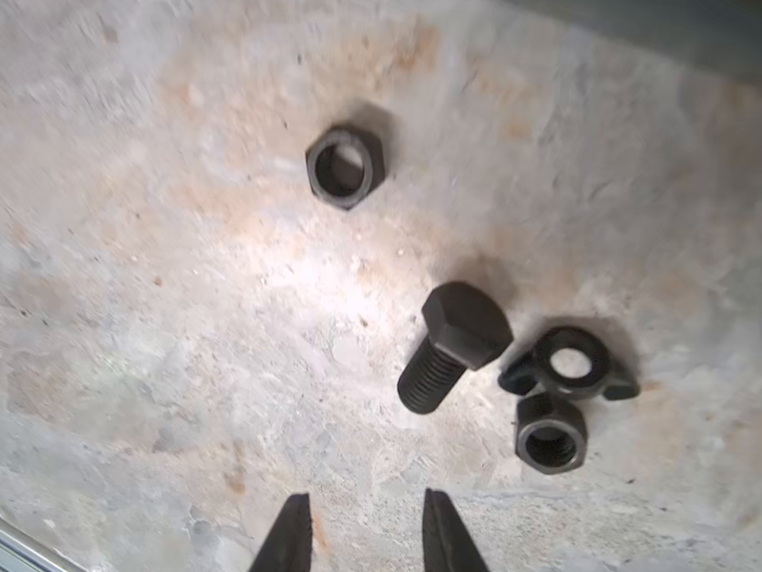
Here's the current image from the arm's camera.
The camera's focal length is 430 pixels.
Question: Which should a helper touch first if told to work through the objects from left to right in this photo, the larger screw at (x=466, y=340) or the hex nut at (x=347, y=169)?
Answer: The hex nut

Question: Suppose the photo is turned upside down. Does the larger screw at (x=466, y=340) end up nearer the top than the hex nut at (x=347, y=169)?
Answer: Yes

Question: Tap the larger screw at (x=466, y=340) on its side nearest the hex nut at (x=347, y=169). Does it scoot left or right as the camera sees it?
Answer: Right

